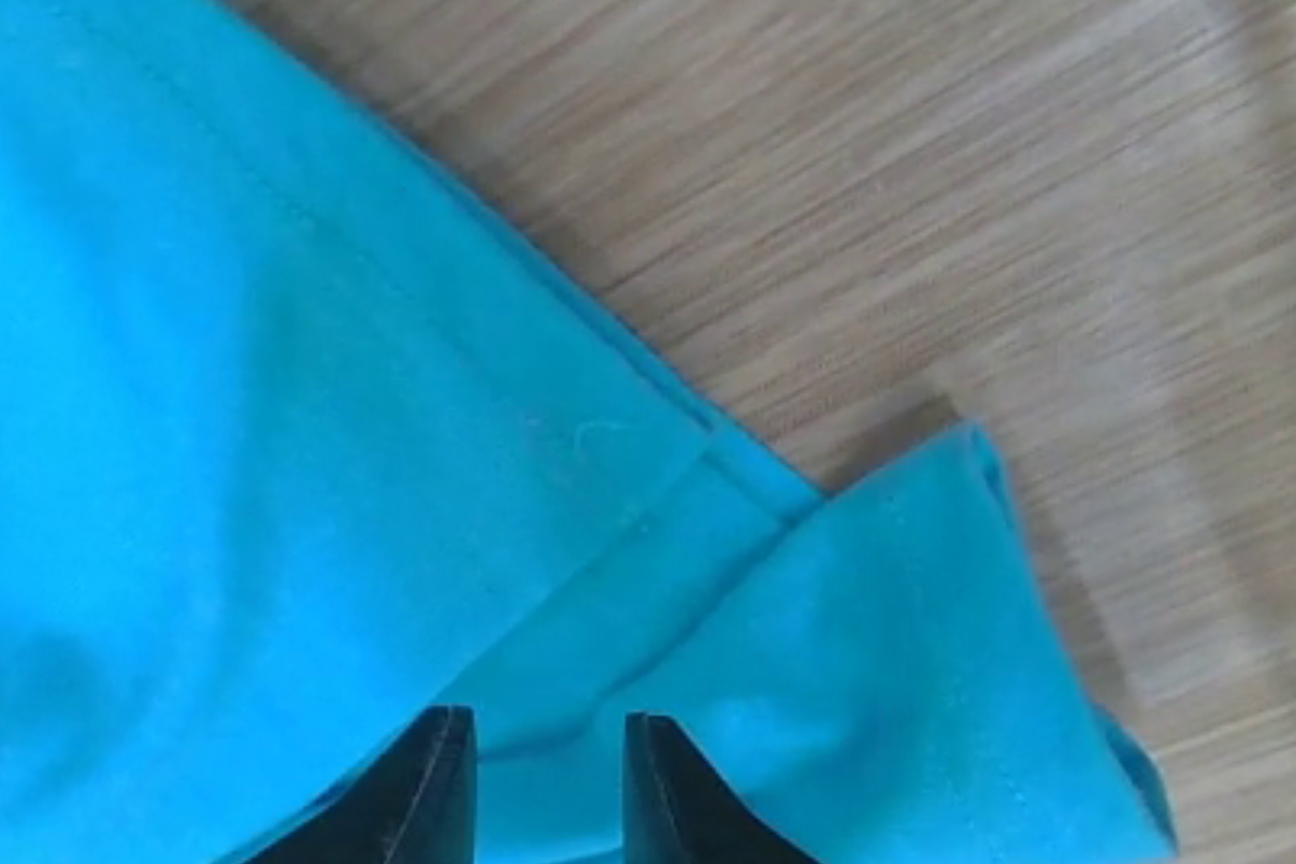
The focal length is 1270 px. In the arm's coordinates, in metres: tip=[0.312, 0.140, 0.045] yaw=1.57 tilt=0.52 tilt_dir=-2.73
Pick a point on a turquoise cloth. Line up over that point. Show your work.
Turquoise cloth: pixel (69, 436)
Spot straight below the gripper: (596, 641)
Gap right in the image ≈ -0.076 m
Gap up in the image ≈ 0.025 m
Image right, in the arm's axes = (cos(yaw), sin(yaw)) = (cos(1.57), sin(1.57)) = (0.001, 1.000)
Image up, in the arm's axes = (-sin(yaw), cos(yaw)) = (-1.000, 0.001)
Move = gap right × image right + gap up × image up = -0.076 × (0.001, 1.000) + 0.025 × (-1.000, 0.001) = (-0.025, -0.076) m
Goal = tip + move = (0.312, 0.140) + (-0.025, -0.076) = (0.287, 0.064) m
Distance to move = √((-0.025)² + (-0.076)²) = 0.080 m
Lined up before the move (within 0.02 m)? 0.080 ≥ 0.02, so no
